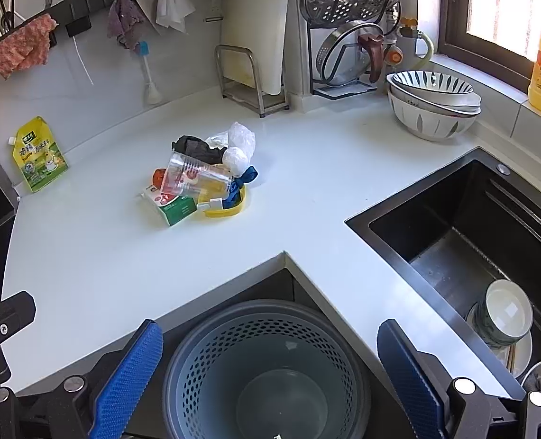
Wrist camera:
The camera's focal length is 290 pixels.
Camera-to-grey perforated bin at (264, 398) range?
A: 52 centimeters B: 25 centimeters
A
Camera-to-black sink at (482, 232) range?
A: 21 centimeters B: 87 centimeters C: 54 centimeters D: 34 centimeters
C
Camera-to-pixel (195, 288) range?
A: 67 centimeters B: 131 centimeters C: 34 centimeters D: 257 centimeters
C
Camera-to-pixel (450, 121) range?
A: 46 centimeters B: 93 centimeters
A
Camera-to-pixel (413, 35) range?
A: 192 centimeters B: 103 centimeters C: 30 centimeters D: 55 centimeters
D
Camera-to-pixel (357, 224) range?
A: 40 centimeters B: 86 centimeters C: 185 centimeters
A
